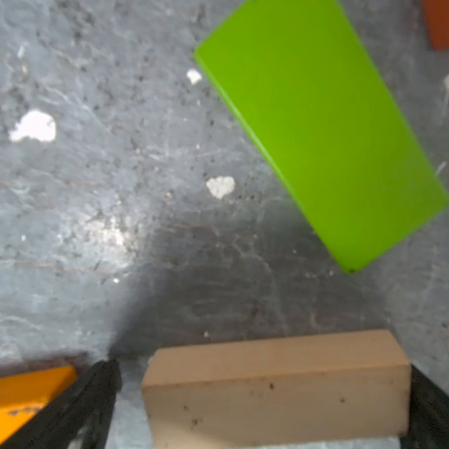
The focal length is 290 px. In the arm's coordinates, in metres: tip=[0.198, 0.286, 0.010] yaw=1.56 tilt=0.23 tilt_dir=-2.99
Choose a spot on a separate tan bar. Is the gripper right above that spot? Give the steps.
Separate tan bar: at (308, 388)
Spot straight below the gripper: (252, 376)
Error right in the picture ≈ 0.016 m
Error up in the picture ≈ 0.007 m, after correcting for the viewing angle (in raw pixels, the point is below the landing spot)
Picture right, in the arm's axes = (cos(yaw), sin(yaw)) = (cos(1.56), sin(1.56)) = (0.011, 1.000)
Picture up, in the arm's axes = (-sin(yaw), cos(yaw)) = (-1.000, 0.011)
Move = error right × picture right + error up × picture up = 0.016 × (0.011, 1.000) + 0.007 × (-1.000, 0.011) = (-0.007, 0.016) m
New position = tip + move = (0.198, 0.286) + (-0.007, 0.016) = (0.191, 0.302) m
Length of the move = √((-0.007)² + 0.016²) = 0.017 m
Lined up (within 0.02 m)? 0.017 < 0.02, so yes
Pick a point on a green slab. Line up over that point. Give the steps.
Green slab: at (286, 62)
Spot straight below the gripper: (252, 376)
Error right in the picture ≈ 0.007 m
Error up in the picture ≈ 0.085 m
Picture right, in the arm's axes = (cos(yaw), sin(yaw)) = (cos(1.56), sin(1.56)) = (0.011, 1.000)
Picture up, in the arm's axes = (-sin(yaw), cos(yaw)) = (-1.000, 0.011)
Move = error right × picture right + error up × picture up = 0.007 × (0.011, 1.000) + 0.085 × (-1.000, 0.011) = (-0.085, 0.008) m
New position = tip + move = (0.198, 0.286) + (-0.085, 0.008) = (0.113, 0.294) m
Length of the move = √((-0.085)² + 0.008²) = 0.085 m
Lined up already (within 0.02 m)? 0.085 ≥ 0.02, so no
